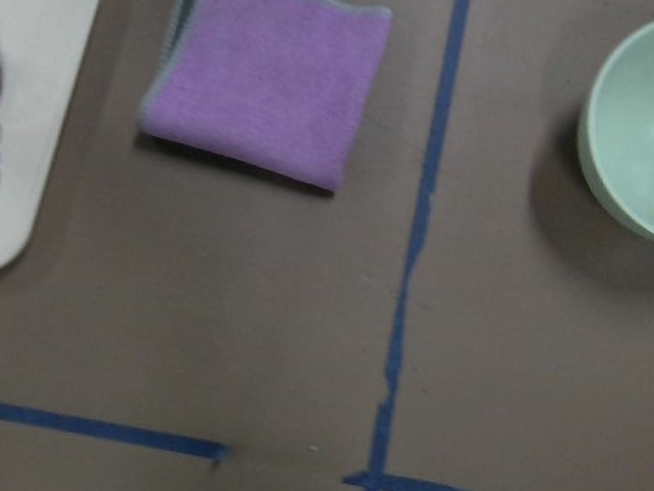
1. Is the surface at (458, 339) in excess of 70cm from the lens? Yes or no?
No
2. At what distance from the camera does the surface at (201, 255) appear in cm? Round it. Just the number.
40
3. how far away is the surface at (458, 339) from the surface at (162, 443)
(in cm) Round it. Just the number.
19
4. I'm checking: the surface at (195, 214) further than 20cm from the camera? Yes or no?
Yes
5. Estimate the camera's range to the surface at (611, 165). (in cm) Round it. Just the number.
41
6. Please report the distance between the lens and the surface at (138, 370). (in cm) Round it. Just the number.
39
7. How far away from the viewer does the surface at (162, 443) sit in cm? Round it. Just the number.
38
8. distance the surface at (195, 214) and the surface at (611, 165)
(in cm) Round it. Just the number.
25
